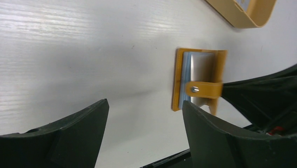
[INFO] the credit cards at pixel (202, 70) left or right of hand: right
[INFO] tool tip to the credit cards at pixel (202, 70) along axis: 9.6 cm
